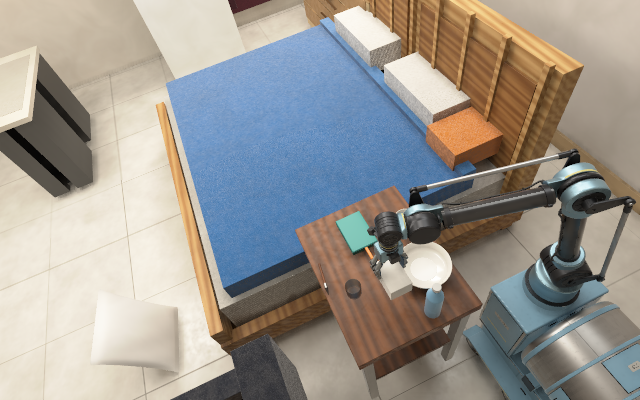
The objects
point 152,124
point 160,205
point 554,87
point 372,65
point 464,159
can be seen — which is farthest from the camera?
point 152,124

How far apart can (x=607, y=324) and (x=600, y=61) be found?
1599 millimetres

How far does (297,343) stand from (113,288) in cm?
138.8

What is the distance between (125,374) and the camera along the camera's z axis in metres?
2.29

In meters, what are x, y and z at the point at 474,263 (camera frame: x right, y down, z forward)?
(0.949, 0.390, 2.361)

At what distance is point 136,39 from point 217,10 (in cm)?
121.3

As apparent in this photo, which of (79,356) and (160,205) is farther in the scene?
(160,205)

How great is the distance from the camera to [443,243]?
217.6 centimetres

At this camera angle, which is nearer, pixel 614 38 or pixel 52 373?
pixel 614 38

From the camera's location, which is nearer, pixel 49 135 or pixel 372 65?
pixel 372 65

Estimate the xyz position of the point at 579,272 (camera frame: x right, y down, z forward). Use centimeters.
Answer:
(91.4, 25.5, 135.4)

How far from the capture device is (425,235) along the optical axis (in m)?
1.13

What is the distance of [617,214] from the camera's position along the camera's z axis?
2.40 metres

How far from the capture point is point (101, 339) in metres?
1.97

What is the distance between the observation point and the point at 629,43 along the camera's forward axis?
2.03 metres

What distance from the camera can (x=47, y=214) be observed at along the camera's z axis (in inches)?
126.22

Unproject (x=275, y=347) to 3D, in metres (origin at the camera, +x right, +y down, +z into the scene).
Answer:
(-0.157, 0.521, 1.357)

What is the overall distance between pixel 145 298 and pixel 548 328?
2343mm

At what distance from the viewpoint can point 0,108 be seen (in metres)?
2.83

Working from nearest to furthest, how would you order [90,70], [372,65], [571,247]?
[571,247], [372,65], [90,70]

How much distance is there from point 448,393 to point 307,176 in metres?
1.35

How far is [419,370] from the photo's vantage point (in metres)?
2.05

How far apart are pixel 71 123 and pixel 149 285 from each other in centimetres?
189.4
